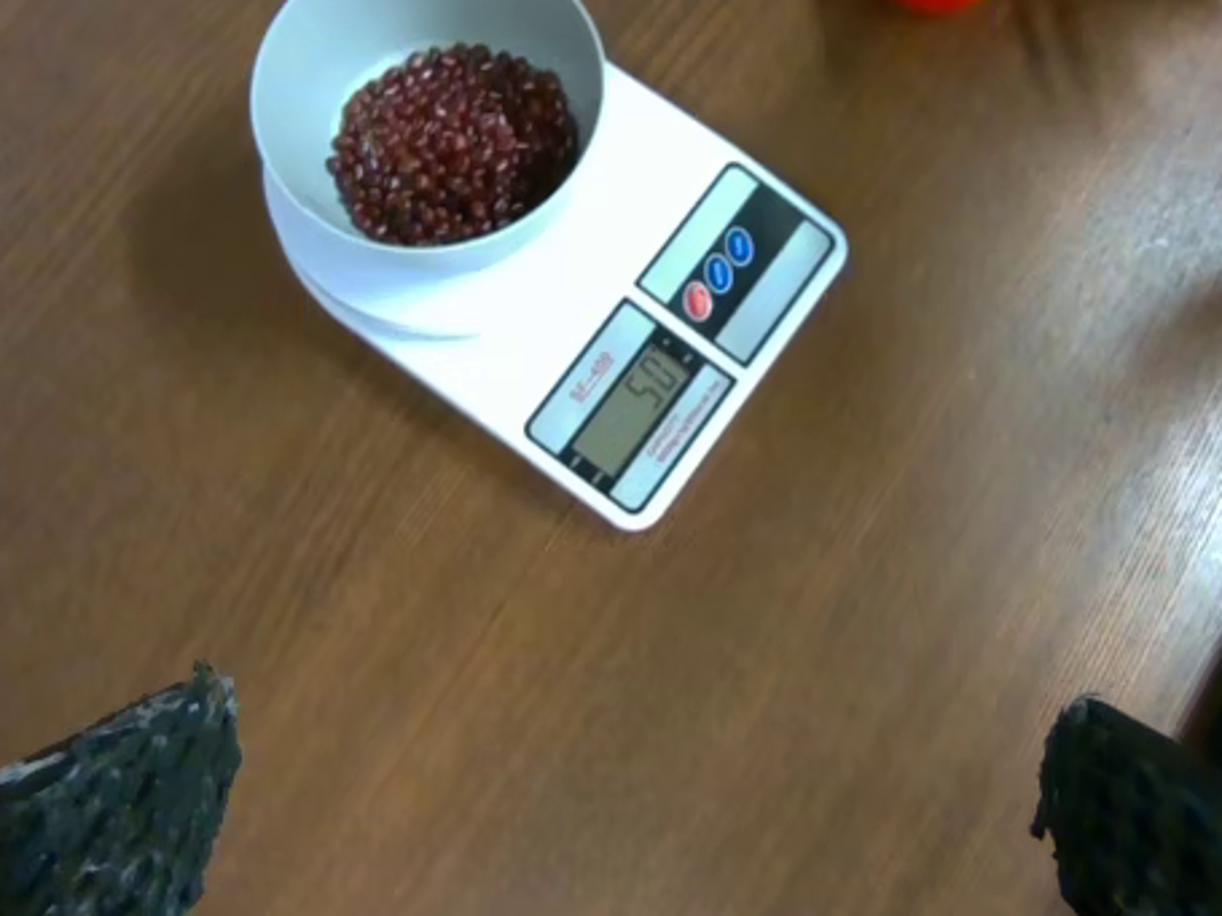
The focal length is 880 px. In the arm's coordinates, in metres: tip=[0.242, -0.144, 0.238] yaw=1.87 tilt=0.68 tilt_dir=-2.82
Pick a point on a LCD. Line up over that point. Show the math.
LCD: at (653, 382)
Going straight down, the gripper lands at: (658, 663)
Offset right in the image ≈ -0.002 m
Offset up in the image ≈ 0.107 m
Image right, in the arm's axes = (cos(yaw), sin(yaw)) = (cos(1.87), sin(1.87)) = (-0.295, 0.956)
Image up, in the arm's axes = (-sin(yaw), cos(yaw)) = (-0.956, -0.295)
Move = offset right × image right + offset up × image up = -0.002 × (-0.295, 0.956) + 0.107 × (-0.956, -0.295) = (-0.102, -0.033) m
New position = tip + move = (0.242, -0.144) + (-0.102, -0.033) = (0.140, -0.177) m
Length of the move = √((-0.102)² + (-0.033)²) = 0.107 m
Lined up to begin with (within 0.02 m)? 0.107 ≥ 0.02, so no
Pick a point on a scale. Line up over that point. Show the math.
Scale: at (629, 194)
Going straight down, the gripper lands at: (658, 663)
Offset right in the image ≈ -0.013 m
Offset up in the image ≈ 0.184 m
Image right, in the arm's axes = (cos(yaw), sin(yaw)) = (cos(1.87), sin(1.87)) = (-0.295, 0.956)
Image up, in the arm's axes = (-sin(yaw), cos(yaw)) = (-0.956, -0.295)
Move = offset right × image right + offset up × image up = -0.013 × (-0.295, 0.956) + 0.184 × (-0.956, -0.295) = (-0.172, -0.067) m
New position = tip + move = (0.242, -0.144) + (-0.172, -0.067) = (0.070, -0.211) m
Length of the move = √((-0.172)² + (-0.067)²) = 0.185 m
Lined up to begin with (within 0.02 m)? 0.185 ≥ 0.02, so no
